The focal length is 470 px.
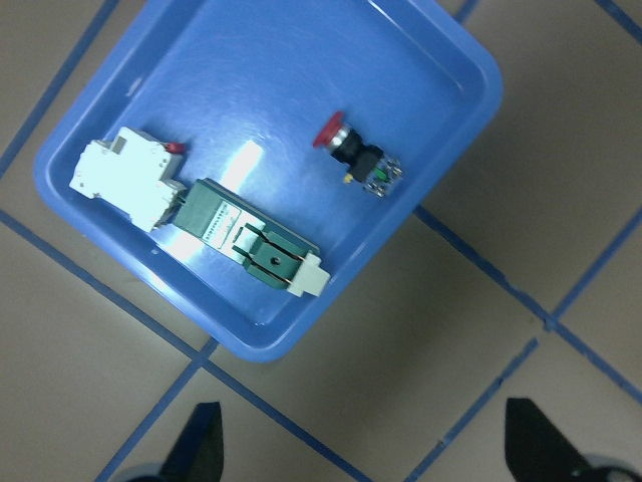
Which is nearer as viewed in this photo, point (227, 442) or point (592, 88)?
point (592, 88)

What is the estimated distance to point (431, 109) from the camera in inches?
16.18

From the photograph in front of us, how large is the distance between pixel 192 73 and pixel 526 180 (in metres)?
0.312

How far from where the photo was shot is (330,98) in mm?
407

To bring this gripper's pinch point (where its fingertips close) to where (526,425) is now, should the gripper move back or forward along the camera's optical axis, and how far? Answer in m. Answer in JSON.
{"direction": "back", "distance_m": 0.031}

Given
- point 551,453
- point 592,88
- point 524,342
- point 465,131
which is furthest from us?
point 524,342

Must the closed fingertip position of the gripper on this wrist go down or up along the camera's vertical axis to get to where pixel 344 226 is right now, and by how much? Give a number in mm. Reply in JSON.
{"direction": "up", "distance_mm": 73}

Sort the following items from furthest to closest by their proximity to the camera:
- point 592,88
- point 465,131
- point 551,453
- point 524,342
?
point 524,342, point 592,88, point 465,131, point 551,453

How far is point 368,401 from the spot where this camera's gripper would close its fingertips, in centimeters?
31.3

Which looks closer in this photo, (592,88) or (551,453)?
(551,453)

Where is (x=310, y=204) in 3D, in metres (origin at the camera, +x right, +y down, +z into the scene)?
(-0.012, -0.035, 0.421)

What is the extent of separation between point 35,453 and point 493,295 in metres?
0.470

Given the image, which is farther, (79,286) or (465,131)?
(79,286)

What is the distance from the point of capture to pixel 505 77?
0.409m

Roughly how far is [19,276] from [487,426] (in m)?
0.469

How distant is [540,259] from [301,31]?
0.299 metres

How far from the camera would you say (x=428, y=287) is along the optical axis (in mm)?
439

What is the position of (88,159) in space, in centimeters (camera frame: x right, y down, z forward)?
(-18.9, -6.7, 37.5)

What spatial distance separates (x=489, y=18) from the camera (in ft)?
1.315

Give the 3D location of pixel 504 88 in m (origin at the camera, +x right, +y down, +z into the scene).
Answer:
(0.159, -0.136, 0.411)

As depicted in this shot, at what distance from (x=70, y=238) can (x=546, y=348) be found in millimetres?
459

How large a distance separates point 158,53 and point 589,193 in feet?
1.316

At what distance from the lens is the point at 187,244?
1.385 feet

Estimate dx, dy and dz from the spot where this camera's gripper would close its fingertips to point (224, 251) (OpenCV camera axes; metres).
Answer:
(-0.096, -0.050, 0.232)

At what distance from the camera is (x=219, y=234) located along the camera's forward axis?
391 millimetres

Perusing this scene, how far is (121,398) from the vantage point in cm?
44.8

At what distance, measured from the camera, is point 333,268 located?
1.346ft
